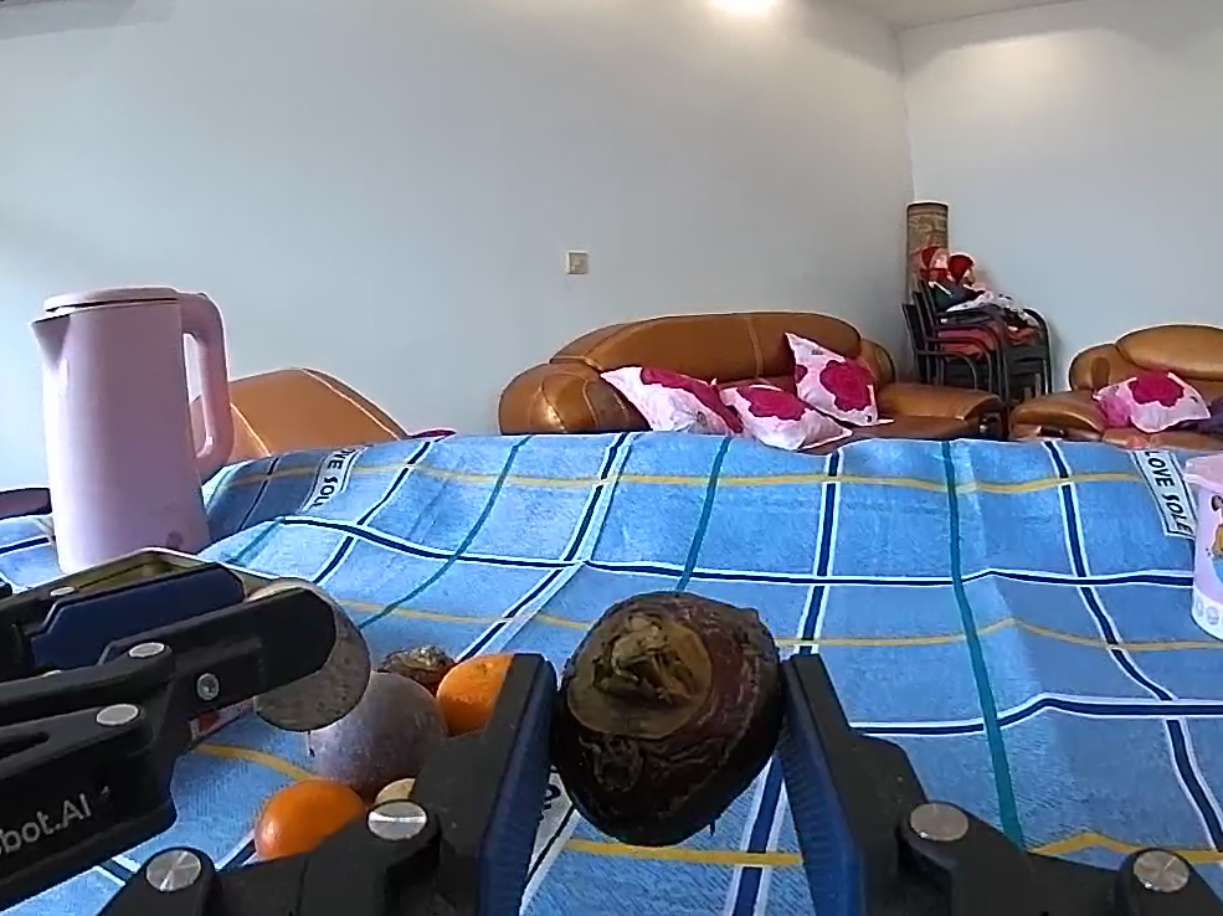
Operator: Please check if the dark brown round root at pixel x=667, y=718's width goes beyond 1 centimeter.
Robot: Yes.
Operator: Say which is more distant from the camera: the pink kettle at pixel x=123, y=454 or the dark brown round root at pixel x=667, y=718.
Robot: The pink kettle.
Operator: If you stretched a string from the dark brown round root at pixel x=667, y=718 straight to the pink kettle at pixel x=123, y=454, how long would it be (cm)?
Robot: Roughly 53.5 centimeters.
